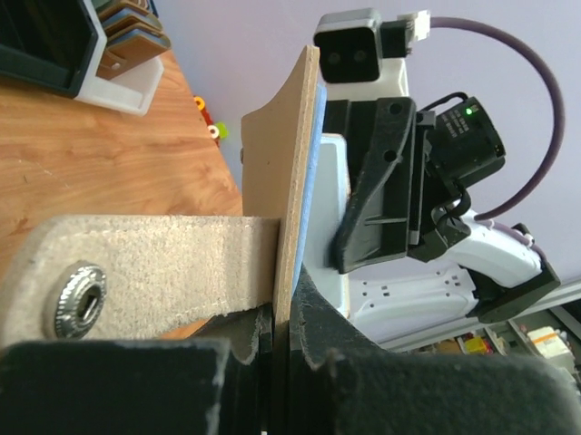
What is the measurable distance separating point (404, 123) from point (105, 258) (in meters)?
0.213

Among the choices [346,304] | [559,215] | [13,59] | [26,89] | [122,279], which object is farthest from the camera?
[559,215]

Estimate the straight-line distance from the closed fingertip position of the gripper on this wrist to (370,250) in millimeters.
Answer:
95

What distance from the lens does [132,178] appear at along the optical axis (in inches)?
18.65

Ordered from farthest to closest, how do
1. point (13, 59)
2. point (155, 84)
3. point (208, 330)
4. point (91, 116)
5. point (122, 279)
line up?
1. point (155, 84)
2. point (91, 116)
3. point (13, 59)
4. point (208, 330)
5. point (122, 279)

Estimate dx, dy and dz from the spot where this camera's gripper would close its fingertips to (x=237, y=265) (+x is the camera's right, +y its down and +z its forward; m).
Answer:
(-0.008, -0.008, -0.061)

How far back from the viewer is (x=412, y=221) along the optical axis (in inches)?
10.45

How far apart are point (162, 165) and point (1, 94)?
22.9 centimetres

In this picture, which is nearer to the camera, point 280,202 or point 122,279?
point 122,279

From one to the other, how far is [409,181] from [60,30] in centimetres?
36.6

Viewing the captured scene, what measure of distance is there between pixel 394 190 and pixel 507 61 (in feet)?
2.037

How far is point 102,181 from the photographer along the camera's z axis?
42.1 cm

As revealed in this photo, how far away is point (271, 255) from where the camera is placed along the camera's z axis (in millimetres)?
101

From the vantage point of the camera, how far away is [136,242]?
0.210ft

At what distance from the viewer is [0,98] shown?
33.8 cm

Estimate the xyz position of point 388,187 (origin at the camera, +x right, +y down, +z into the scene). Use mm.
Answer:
(62, -19, 247)

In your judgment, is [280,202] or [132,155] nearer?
[280,202]

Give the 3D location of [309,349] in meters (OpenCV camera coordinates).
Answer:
(0.003, 0.024, 0.070)

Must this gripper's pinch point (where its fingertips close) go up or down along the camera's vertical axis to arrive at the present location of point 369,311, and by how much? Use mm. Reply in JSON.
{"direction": "down", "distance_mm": 107}

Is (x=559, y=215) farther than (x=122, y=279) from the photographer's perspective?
Yes

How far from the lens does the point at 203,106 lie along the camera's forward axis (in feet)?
2.597

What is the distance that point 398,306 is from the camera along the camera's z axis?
53.2cm

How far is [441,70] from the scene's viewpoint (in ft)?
2.388

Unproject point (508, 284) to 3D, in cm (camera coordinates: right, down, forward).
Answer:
(28.1, 8.6, 50.5)

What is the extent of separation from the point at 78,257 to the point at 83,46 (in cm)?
40.0

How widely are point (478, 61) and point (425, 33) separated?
53.4 cm

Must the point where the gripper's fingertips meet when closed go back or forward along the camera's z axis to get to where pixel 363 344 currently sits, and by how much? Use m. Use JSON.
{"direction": "back", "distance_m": 0.074}
